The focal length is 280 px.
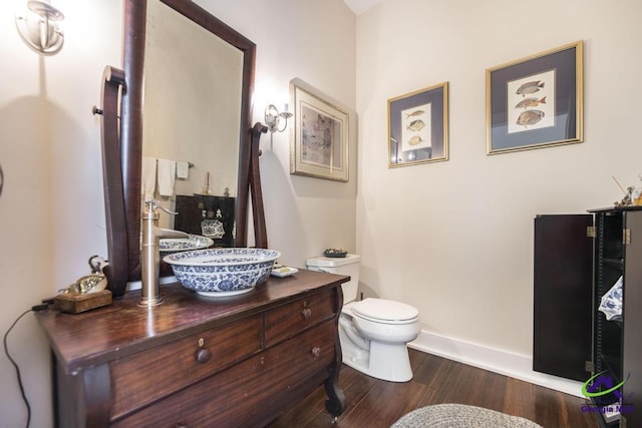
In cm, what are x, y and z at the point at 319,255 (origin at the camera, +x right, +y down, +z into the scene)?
(-1, 32, 221)

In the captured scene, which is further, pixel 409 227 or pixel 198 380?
pixel 409 227

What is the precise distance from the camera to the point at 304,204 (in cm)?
209

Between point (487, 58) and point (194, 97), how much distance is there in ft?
6.70

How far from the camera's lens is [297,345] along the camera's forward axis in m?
1.20

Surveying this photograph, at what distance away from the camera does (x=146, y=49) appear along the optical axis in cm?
116

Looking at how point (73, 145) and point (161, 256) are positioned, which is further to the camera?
point (161, 256)

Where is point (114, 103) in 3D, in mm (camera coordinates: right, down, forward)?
(-766, -410, 1041)

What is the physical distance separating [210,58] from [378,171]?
5.38ft

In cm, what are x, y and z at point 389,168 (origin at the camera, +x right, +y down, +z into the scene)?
(62, -40, 251)

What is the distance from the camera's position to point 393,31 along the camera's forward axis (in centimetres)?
246

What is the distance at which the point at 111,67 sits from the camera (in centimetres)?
102

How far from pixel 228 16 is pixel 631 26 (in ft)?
7.51

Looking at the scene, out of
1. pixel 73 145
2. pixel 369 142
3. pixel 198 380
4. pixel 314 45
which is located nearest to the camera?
pixel 198 380

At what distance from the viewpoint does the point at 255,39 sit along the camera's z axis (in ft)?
5.55

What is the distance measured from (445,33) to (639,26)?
3.59ft

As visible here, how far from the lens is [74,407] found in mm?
665

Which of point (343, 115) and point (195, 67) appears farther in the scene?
point (343, 115)

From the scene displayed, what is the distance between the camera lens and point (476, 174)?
2090 mm

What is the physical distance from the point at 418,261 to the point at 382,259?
32 cm

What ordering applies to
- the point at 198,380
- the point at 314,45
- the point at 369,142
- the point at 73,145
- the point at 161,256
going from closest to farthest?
the point at 198,380
the point at 73,145
the point at 161,256
the point at 314,45
the point at 369,142

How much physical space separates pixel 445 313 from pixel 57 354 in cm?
229

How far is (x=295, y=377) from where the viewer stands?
3.91 ft
